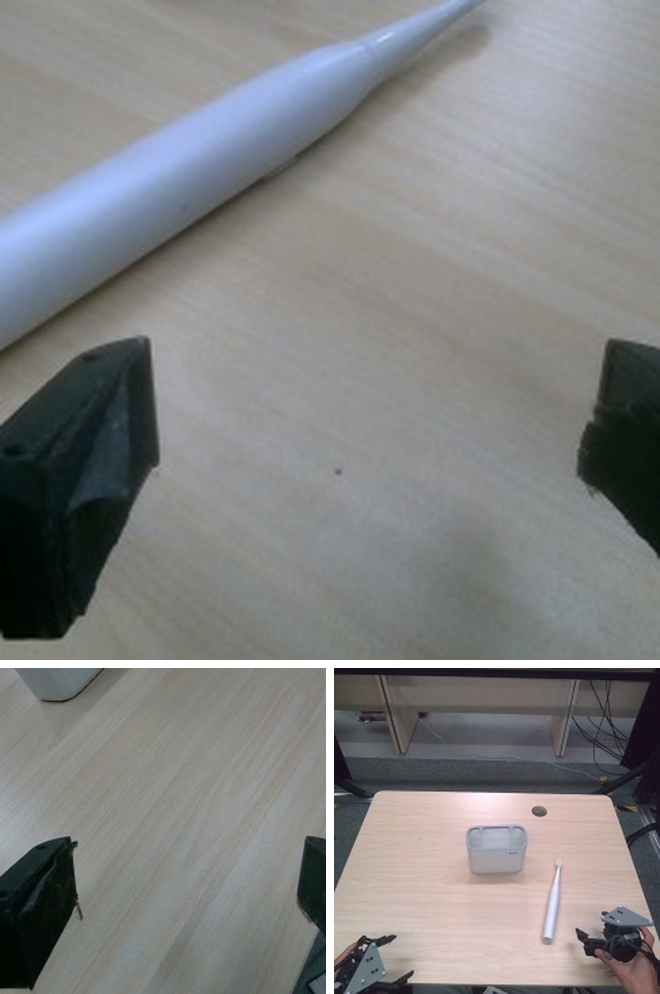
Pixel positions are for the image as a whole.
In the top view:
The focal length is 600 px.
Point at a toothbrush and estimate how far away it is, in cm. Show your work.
Location: (135, 207)
Opposite edges: (163, 126), (211, 211)
Apparent span = √((211 - 163)² + (211 - 126)²) = 98 px
Physical span ≈ 2.5 cm
Depth = focal length × physical span / apparent span = 600 × 2.5 / 98 = 15.3 cm
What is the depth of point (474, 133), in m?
0.200
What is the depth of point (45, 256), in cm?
14.2
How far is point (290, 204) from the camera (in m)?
0.179
